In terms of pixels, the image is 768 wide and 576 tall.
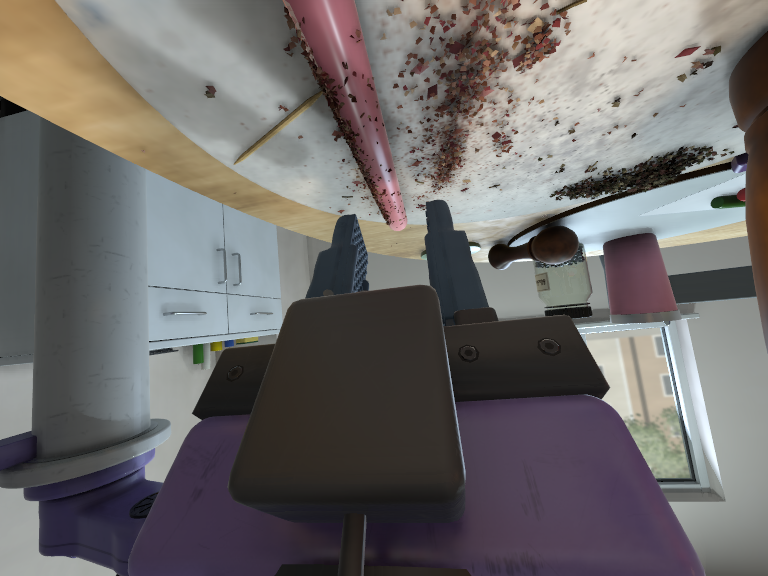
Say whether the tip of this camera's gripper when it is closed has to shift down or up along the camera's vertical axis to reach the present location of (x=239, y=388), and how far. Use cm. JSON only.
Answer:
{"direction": "down", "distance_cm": 5.7}

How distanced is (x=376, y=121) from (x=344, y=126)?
0.039 feet

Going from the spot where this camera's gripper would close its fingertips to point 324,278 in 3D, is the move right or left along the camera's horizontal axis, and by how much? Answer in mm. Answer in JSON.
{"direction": "left", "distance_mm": 29}

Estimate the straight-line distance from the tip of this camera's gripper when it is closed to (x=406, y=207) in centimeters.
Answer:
8.0

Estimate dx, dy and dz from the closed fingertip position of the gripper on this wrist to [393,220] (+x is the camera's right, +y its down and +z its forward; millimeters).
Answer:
(1, -18, 52)

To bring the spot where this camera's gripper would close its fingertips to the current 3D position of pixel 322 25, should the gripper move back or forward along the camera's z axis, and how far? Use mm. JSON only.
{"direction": "back", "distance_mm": 88}

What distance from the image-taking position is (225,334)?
1203mm

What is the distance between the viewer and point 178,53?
86 mm

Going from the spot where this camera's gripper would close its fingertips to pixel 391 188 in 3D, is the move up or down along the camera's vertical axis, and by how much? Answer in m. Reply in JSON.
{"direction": "up", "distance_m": 0.024}

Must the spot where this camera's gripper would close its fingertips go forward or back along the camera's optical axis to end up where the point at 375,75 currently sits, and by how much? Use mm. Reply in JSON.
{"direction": "back", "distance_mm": 54}

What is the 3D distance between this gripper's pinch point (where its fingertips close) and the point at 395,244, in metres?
0.201

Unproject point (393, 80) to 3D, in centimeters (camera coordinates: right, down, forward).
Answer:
(0.3, -7.5, 10.4)

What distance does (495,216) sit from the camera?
273mm

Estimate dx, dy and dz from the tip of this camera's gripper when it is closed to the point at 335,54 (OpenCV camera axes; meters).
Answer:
(-0.018, -0.030, -0.080)

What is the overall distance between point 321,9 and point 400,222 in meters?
0.154

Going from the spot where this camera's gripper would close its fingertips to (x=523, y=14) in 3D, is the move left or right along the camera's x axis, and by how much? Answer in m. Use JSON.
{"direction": "right", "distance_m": 0.036}

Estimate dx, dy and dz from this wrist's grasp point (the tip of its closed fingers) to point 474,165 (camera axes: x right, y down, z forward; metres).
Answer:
(0.048, -0.042, 0.017)

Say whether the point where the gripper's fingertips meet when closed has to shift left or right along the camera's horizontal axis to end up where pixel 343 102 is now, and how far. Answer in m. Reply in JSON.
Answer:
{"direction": "left", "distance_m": 0.019}

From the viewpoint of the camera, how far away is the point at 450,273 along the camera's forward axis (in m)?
0.102
